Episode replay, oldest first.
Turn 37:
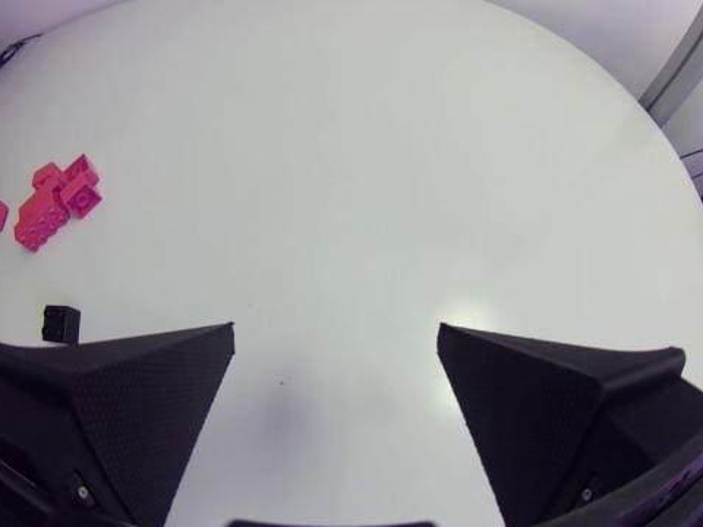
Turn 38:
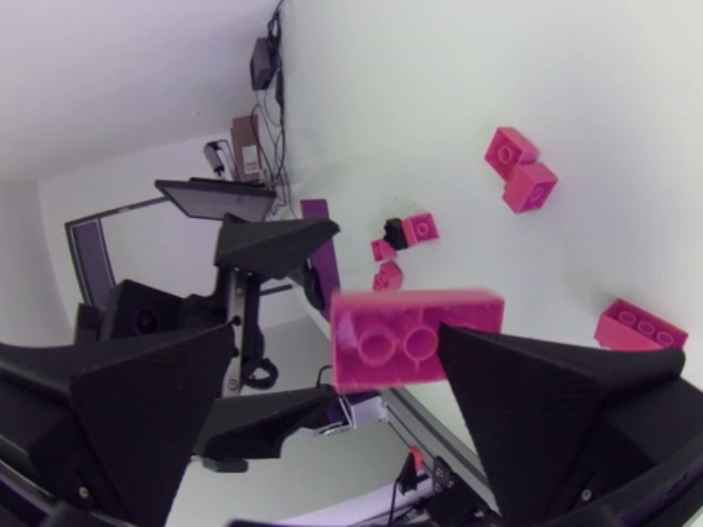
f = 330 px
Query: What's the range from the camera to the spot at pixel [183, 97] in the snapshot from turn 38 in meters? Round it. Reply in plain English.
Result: Approximately 1.37 m.
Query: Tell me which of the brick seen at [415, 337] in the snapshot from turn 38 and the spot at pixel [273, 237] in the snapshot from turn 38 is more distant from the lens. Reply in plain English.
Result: The spot at pixel [273, 237] in the snapshot from turn 38 is further.
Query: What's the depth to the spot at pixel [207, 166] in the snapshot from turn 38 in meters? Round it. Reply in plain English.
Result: I'd say 2.57 m.
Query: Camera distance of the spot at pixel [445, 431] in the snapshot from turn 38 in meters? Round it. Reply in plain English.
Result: Approximately 0.43 m.
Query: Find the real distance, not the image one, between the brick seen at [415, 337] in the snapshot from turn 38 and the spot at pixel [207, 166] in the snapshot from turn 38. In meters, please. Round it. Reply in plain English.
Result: The distance is about 2.88 m.
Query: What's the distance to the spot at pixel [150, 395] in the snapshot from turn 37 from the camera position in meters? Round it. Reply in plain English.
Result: It's about 0.06 m away.
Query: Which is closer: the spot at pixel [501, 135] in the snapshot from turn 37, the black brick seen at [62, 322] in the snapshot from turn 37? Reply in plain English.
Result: It's the black brick seen at [62, 322] in the snapshot from turn 37.
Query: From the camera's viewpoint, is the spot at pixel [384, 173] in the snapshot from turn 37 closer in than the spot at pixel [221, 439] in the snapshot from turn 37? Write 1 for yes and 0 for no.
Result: 0
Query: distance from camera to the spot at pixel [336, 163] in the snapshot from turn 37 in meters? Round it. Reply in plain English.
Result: That's 0.27 m.
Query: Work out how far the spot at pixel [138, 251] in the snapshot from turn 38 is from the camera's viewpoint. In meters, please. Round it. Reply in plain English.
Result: 2.49 m, roughly.
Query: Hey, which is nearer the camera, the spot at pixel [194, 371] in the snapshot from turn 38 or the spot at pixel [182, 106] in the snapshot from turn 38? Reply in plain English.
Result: That's the spot at pixel [194, 371] in the snapshot from turn 38.
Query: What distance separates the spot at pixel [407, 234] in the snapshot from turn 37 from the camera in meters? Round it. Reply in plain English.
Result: Approximately 0.25 m.
